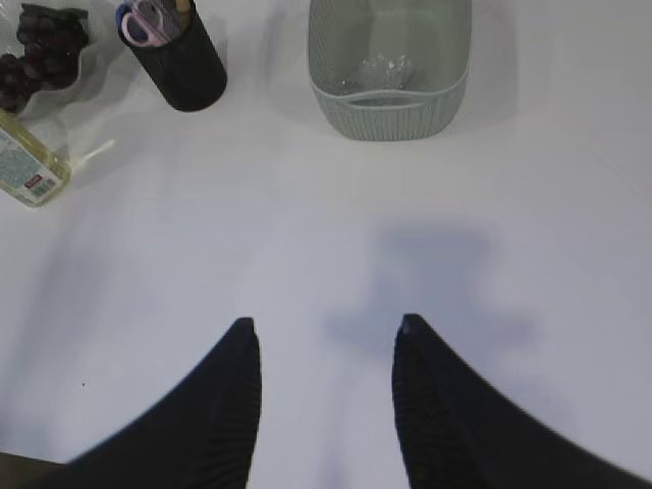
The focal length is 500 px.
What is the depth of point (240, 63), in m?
0.606
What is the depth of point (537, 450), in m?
0.067
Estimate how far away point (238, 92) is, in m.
0.589
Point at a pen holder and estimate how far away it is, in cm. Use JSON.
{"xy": [186, 70], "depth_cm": 52.9}
